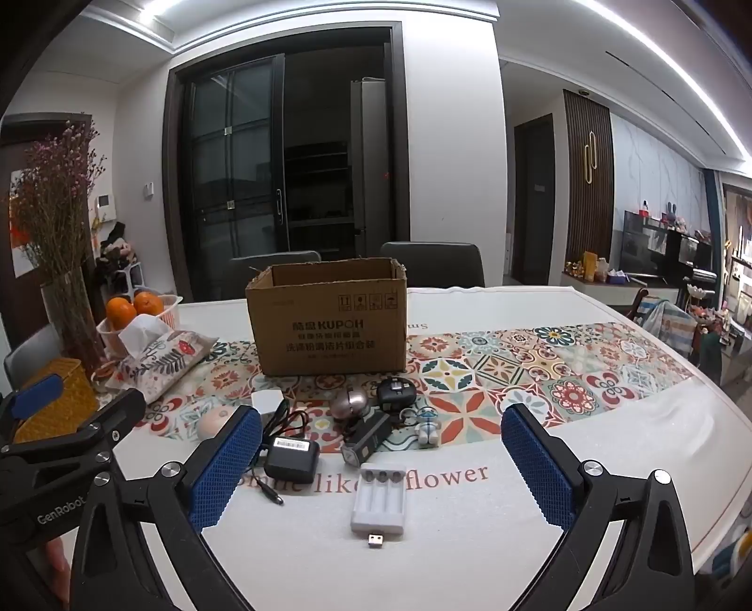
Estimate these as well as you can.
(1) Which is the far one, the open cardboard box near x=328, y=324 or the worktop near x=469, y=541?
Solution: open cardboard box
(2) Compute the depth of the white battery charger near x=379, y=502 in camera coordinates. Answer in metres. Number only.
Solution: 0.233
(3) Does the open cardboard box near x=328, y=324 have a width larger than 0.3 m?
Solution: no
